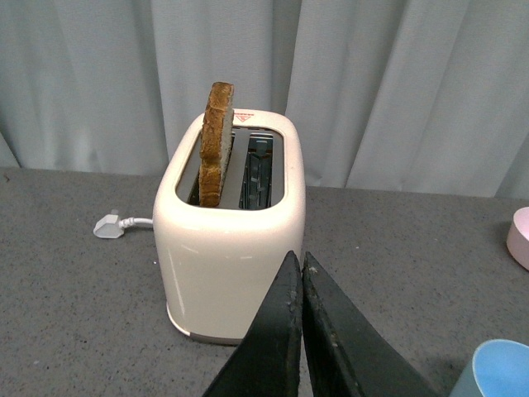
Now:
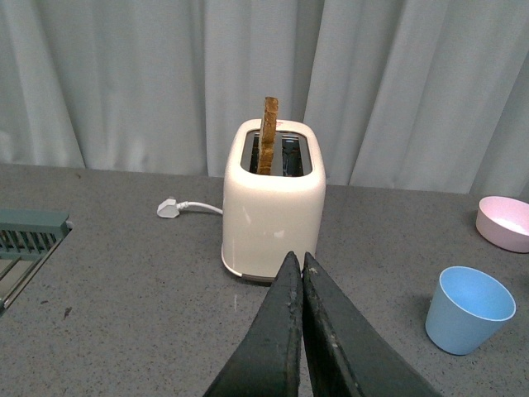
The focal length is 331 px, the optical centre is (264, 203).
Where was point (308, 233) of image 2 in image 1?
hidden
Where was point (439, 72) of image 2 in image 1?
[468, 42]
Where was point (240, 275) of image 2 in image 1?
[188, 333]
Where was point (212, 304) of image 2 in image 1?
[147, 379]
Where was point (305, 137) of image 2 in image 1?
[282, 137]
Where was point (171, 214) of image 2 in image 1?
[113, 234]
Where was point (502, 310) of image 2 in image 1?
out of view
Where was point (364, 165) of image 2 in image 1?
[364, 164]
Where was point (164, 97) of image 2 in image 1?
[105, 78]
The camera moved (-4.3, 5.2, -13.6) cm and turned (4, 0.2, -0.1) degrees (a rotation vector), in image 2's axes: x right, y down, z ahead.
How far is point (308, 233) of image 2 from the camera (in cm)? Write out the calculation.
In image 1: hidden, so can't triangulate
Depth by eye ≈ 41.6 cm
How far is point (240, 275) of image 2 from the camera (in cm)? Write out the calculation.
In image 1: (188, 333)
Lens distortion: small
Corrected for the turn = (188, 333) rotated by (-4, -0.2, 0.1) degrees = (184, 360)
Parallax in y = 360 - 275 = 85 px
Pixels from centre = 360 - 203 = 157 px
Depth = (focal length * move down - pixels from centre * move ahead) / parallax = (331 * 5.2 - 157 * (-13.6)) / 85 = (1721.2 - (-2135.2)) / 85 = 3856.4 / 85 = 45.4 cm
